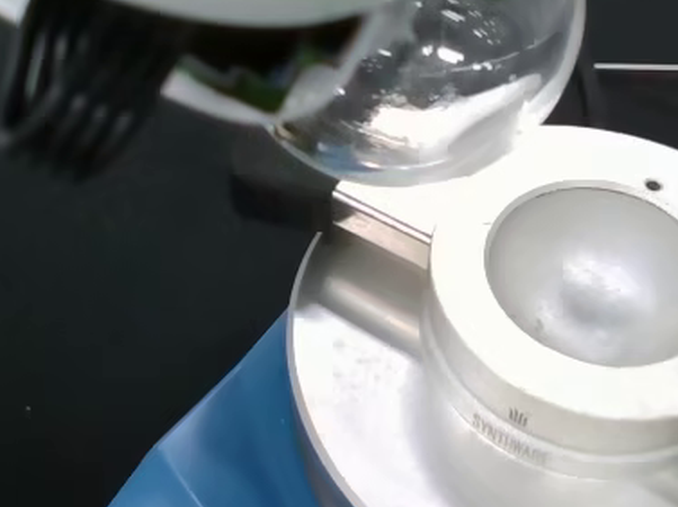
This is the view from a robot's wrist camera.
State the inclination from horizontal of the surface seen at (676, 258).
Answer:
55 deg
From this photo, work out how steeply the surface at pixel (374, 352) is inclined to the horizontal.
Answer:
1 deg
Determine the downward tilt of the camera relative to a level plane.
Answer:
53 deg
